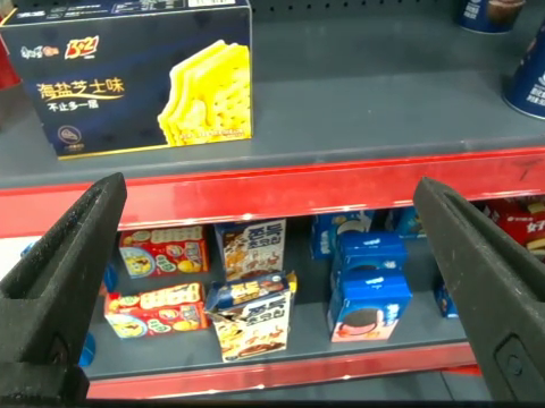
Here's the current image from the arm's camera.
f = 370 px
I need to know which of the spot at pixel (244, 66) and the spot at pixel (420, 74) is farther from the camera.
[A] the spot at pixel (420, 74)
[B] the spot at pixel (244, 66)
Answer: [A] the spot at pixel (420, 74)
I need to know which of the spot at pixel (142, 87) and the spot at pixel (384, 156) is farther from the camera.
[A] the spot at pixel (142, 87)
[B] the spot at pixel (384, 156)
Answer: [B] the spot at pixel (384, 156)
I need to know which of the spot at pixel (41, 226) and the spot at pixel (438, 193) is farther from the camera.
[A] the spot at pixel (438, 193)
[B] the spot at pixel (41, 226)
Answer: [B] the spot at pixel (41, 226)
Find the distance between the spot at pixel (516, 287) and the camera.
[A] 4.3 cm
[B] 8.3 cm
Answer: [B] 8.3 cm
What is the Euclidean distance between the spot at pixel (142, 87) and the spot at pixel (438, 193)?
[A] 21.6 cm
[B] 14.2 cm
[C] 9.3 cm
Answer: [A] 21.6 cm
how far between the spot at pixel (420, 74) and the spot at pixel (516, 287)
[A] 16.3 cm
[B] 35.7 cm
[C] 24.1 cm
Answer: [B] 35.7 cm
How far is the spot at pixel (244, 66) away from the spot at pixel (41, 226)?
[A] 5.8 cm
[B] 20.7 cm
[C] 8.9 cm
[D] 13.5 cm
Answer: [B] 20.7 cm
